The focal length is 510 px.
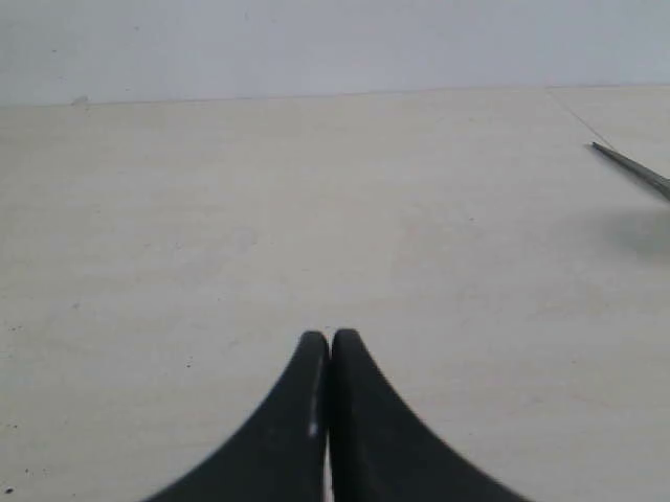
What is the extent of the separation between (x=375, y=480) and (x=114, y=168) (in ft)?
1.647

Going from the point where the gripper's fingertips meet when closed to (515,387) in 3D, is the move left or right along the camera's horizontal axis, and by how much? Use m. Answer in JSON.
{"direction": "right", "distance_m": 0.106}

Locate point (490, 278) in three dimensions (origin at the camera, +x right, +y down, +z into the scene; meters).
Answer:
(0.114, 0.038, 0.375)

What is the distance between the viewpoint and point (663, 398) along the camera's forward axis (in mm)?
295

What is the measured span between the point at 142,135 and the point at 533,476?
48.6 centimetres

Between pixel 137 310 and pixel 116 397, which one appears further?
pixel 137 310

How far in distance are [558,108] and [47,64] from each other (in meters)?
0.596

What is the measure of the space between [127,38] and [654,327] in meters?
0.579

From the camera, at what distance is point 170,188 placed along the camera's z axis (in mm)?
477

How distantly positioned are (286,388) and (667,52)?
0.750m

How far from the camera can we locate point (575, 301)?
35.7cm

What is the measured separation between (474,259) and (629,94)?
407mm

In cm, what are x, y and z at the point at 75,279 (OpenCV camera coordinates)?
(-18.7, 3.8, 37.8)

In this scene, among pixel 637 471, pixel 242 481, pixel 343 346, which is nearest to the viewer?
pixel 242 481

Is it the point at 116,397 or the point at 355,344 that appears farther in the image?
the point at 116,397

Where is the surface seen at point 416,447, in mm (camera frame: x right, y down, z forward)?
(11, 31, 72)

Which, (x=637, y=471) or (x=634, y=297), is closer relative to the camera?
(x=637, y=471)

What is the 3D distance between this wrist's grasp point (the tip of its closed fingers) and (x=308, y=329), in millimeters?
221

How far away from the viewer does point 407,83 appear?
0.648 m

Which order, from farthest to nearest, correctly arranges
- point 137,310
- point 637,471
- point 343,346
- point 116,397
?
1. point 137,310
2. point 116,397
3. point 637,471
4. point 343,346

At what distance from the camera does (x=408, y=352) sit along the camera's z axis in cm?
32.2

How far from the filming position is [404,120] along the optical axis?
23.24 inches

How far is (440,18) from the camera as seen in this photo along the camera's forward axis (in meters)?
0.603

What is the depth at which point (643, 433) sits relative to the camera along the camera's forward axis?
278 mm

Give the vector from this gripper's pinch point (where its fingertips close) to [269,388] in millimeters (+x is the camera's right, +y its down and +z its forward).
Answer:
(-37, 62, 181)

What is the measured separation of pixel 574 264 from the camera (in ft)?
1.275

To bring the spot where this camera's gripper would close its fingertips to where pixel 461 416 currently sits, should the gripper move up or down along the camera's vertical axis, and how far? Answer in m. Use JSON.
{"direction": "down", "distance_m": 0.073}
